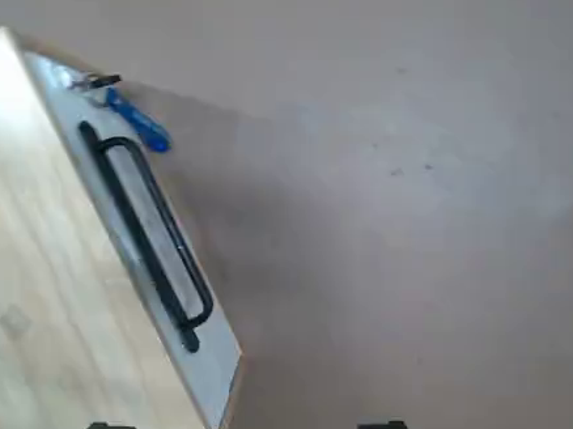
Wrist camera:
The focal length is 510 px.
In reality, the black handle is 4 cm wide.
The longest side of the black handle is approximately 17 cm.
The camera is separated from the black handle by 39 cm.
